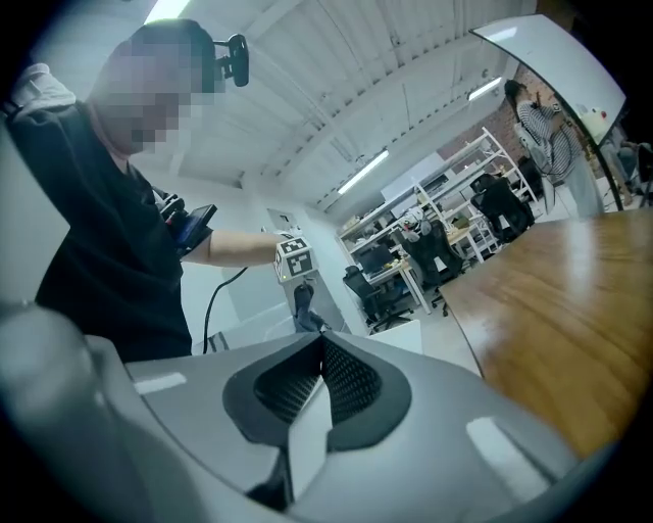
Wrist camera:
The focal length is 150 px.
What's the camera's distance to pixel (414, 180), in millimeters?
about 2396 mm
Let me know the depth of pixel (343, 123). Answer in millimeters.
about 1609 mm
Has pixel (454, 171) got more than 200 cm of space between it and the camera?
yes
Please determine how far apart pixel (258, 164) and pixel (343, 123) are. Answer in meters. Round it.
about 1.25 m
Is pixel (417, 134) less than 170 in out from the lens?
yes
